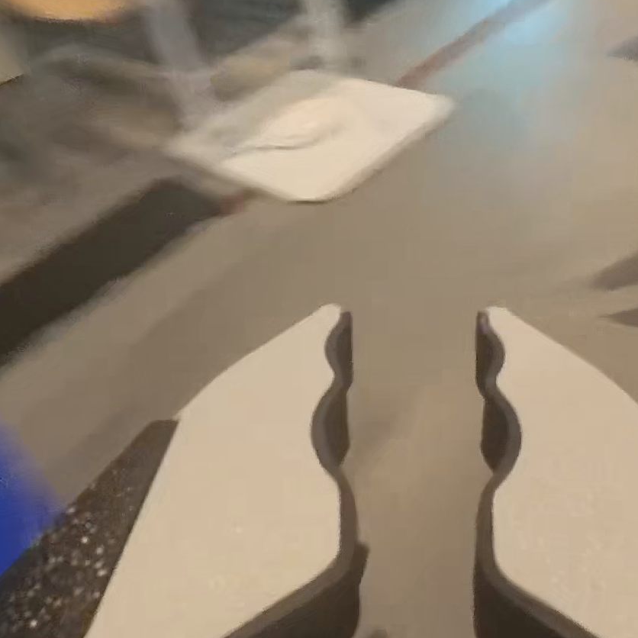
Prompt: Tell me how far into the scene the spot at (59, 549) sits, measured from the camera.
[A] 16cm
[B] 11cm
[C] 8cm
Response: C

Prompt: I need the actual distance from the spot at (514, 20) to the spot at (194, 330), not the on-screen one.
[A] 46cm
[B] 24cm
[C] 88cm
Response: A

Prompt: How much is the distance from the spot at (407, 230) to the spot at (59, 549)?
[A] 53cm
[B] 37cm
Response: B

